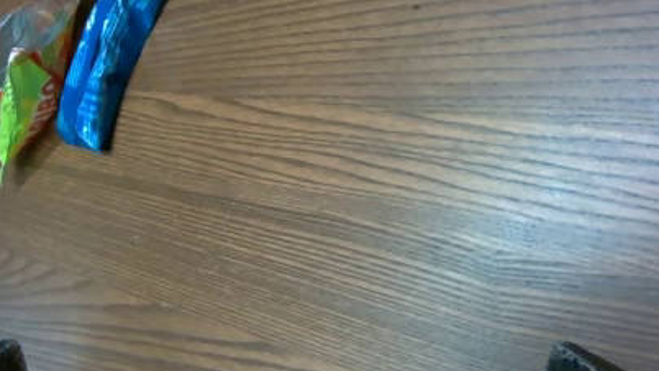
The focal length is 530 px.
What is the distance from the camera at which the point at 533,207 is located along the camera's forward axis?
0.301 meters

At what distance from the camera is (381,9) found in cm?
35.0

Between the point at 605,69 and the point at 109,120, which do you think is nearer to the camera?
the point at 605,69

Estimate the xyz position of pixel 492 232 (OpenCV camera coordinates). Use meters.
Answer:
(0.091, 0.026, 0.309)

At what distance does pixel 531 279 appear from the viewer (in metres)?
0.298

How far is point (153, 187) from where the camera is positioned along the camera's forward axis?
0.416 meters

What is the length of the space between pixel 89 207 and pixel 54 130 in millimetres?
90

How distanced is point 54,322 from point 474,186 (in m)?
0.371

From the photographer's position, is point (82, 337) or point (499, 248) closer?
point (499, 248)

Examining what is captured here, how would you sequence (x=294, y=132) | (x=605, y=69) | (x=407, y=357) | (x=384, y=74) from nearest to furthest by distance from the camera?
(x=605, y=69) → (x=407, y=357) → (x=384, y=74) → (x=294, y=132)

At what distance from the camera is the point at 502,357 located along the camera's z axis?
0.301 m

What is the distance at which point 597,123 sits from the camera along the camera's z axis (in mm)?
292

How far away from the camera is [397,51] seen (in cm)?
34.2

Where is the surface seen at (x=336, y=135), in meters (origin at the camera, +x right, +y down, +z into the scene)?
(0.004, -0.033, 0.354)

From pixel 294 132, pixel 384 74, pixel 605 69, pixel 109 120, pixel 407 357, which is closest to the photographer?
pixel 605 69

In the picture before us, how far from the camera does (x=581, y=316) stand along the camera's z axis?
287mm

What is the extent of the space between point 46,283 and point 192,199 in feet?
0.589

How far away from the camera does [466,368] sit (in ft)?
1.010

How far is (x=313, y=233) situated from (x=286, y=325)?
2.54 inches

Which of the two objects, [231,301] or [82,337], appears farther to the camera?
[82,337]

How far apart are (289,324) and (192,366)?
0.289ft

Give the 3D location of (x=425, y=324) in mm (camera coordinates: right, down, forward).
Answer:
(56, 81, 319)

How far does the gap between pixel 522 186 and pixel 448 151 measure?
4.5 cm
